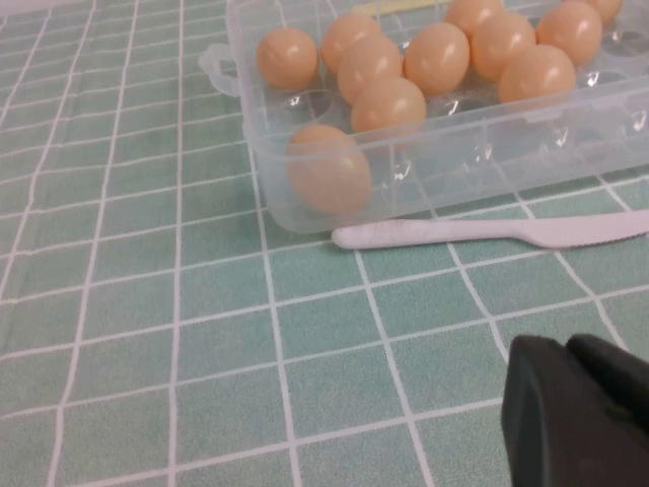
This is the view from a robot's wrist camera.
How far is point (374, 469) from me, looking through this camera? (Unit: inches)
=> That's 9.2 inches.
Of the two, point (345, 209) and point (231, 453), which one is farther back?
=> Point (345, 209) lies farther out.
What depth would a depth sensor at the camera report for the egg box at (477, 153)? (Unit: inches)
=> The egg box at (477, 153) sits about 12.2 inches away.
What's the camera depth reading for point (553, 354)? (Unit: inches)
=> About 4.2 inches from the camera.
